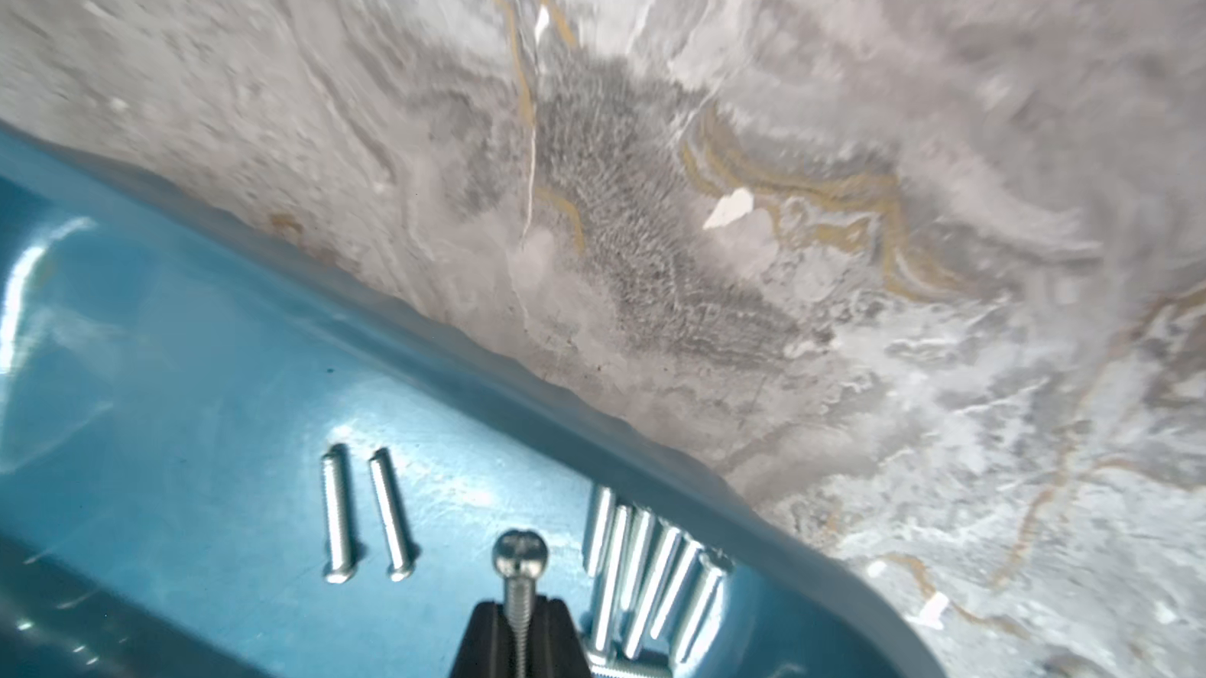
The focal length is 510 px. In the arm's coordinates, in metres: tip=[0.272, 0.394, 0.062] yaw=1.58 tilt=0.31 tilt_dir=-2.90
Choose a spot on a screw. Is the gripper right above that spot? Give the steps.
Screw: at (515, 564)
Spot straight below the gripper: (543, 501)
Gap right in the picture ≈ -0.003 m
Gap up in the picture ≈ 0.016 m (measured in the arm's xy plane; from this camera angle, the point appears below the landing spot)
Picture right, in the arm's axes = (cos(yaw), sin(yaw)) = (cos(1.58), sin(1.58)) = (-0.009, 1.000)
Picture up, in the arm's axes = (-sin(yaw), cos(yaw)) = (-1.000, -0.009)
Move = gap right · picture right + gap up · picture up = -0.003 · (-0.009, 1.000) + 0.016 · (-1.000, -0.009) = (-0.016, -0.003) m
Target = tip + move = (0.272, 0.394) + (-0.016, -0.003) = (0.256, 0.391) m
Distance to move = √((-0.016)² + (-0.003)²) = 0.016 m
Lined up (within 0.02 m)? 0.016 < 0.02, so yes
